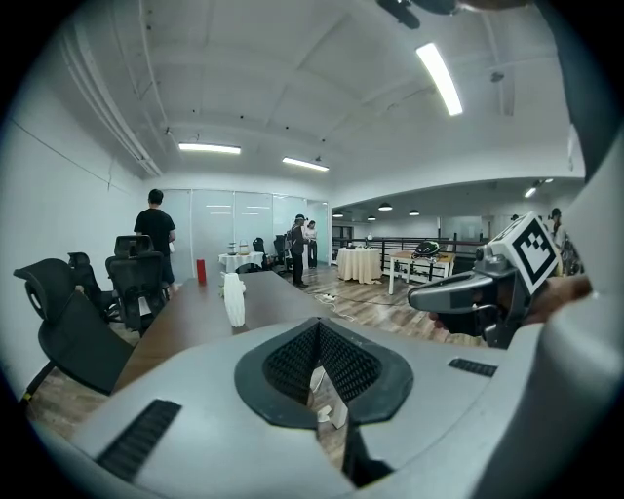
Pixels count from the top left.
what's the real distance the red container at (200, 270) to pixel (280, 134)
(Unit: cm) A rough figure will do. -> 349 cm.
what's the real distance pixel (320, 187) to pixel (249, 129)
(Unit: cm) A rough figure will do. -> 298 cm.
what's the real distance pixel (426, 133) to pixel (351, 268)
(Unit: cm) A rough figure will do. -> 360 cm.
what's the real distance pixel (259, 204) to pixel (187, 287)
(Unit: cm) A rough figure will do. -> 347 cm.
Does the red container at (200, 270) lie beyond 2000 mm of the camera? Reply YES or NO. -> NO.
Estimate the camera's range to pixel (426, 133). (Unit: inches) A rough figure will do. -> 89 in.
